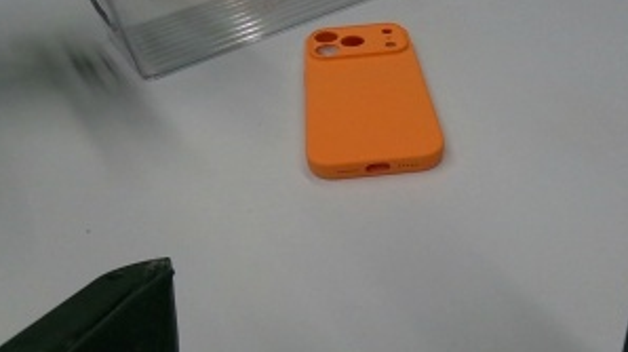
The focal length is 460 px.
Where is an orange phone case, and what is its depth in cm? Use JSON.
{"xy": [374, 135], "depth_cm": 25.3}
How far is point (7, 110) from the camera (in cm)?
32.0
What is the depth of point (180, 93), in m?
0.317
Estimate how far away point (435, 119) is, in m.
0.260
